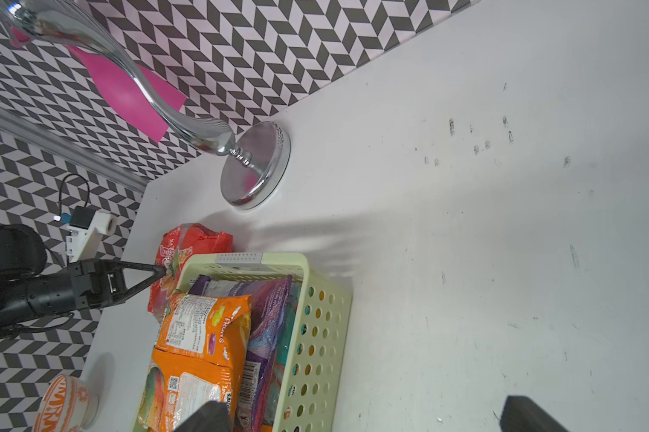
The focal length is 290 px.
How much do the fingers need to go left or right to get in line with the purple packet located at [266, 315]? left by 7.8 cm
